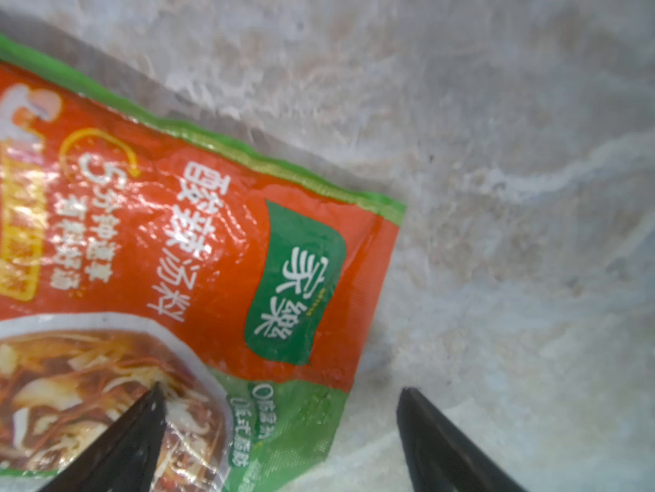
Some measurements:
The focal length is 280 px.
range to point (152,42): 0.059m
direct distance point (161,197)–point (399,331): 0.084m
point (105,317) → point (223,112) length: 0.058m
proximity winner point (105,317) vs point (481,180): point (105,317)
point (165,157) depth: 0.059m
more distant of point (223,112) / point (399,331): point (399,331)
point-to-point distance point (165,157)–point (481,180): 0.087m
